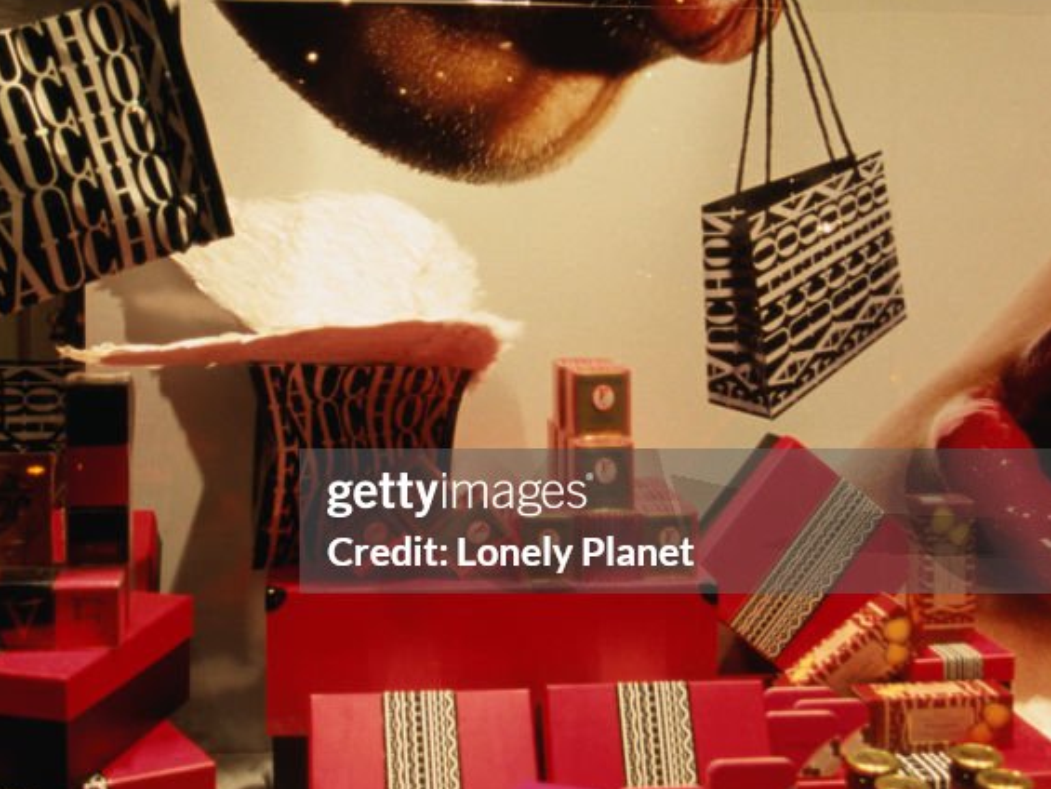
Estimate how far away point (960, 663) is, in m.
2.266
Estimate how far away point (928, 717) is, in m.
2.182
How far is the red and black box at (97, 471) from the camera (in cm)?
191.4
